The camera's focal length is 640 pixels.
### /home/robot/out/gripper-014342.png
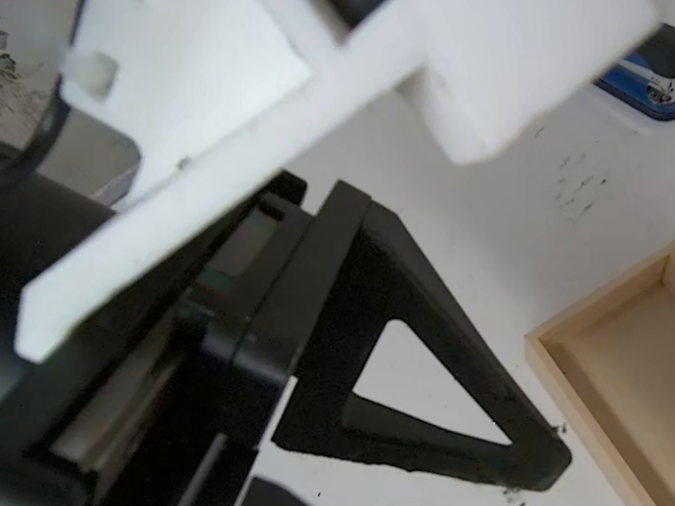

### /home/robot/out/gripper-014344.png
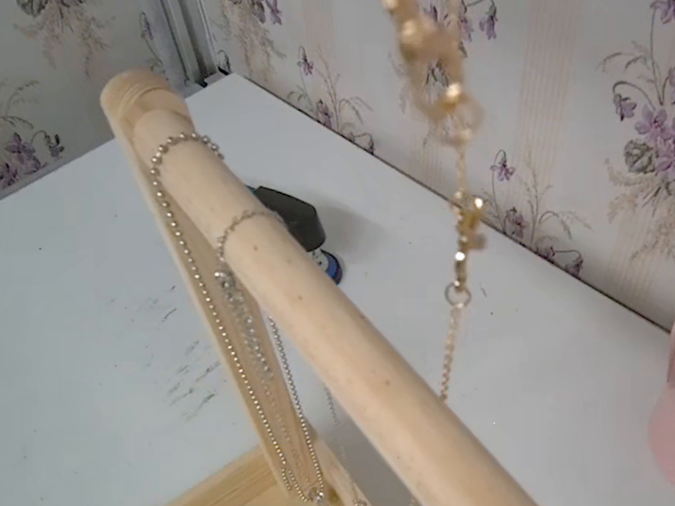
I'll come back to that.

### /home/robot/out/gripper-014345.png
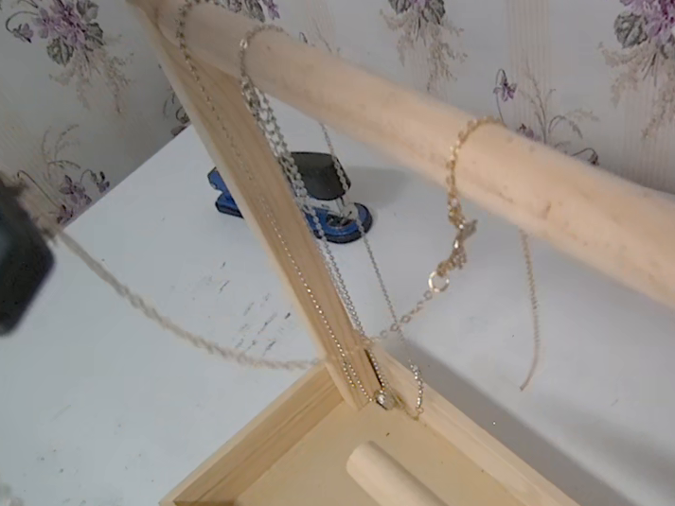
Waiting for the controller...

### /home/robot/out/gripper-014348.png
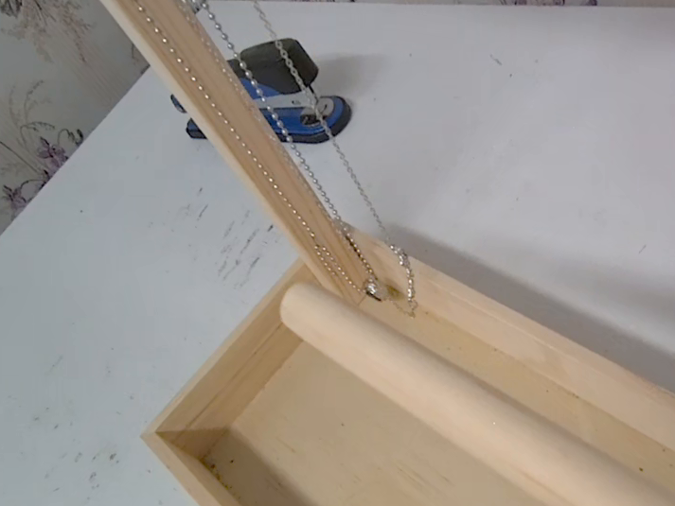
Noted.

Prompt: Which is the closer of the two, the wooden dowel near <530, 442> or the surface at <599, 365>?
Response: the wooden dowel near <530, 442>

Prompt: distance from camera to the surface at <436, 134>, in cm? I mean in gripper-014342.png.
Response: approx. 7.9 cm

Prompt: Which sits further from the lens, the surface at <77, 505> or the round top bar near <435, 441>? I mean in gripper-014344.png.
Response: the surface at <77, 505>

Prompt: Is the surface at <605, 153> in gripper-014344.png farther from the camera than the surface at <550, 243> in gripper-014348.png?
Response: yep

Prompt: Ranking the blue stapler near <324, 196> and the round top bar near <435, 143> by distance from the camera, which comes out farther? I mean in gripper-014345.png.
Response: the blue stapler

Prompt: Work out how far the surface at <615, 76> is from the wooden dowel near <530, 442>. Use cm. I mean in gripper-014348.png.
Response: approx. 34.0 cm

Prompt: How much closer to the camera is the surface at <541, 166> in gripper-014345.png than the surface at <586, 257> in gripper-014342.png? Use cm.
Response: 33.7 cm

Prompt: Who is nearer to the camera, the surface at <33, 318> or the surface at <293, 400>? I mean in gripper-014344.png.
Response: the surface at <293, 400>

